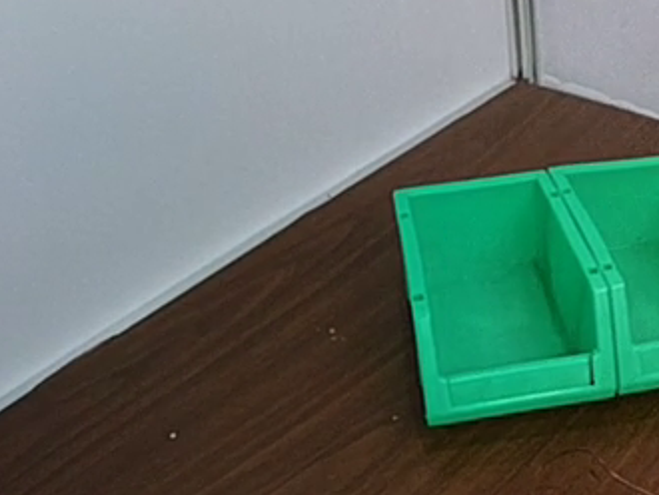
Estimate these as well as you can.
Pixel <146, 22> sits deeper in the scene than pixel <482, 464>, by 12 cm.
Looking through the camera, pixel <422, 238> is about 51 cm away.
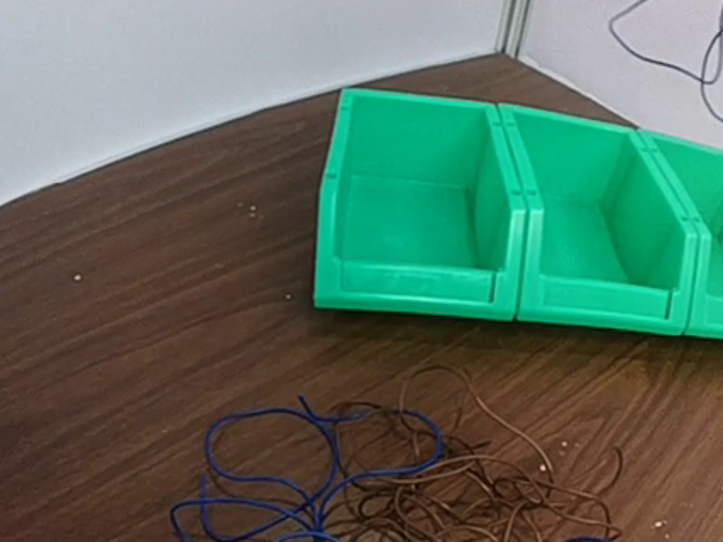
Looking through the camera, pixel <75, 315> is about 35 cm away.
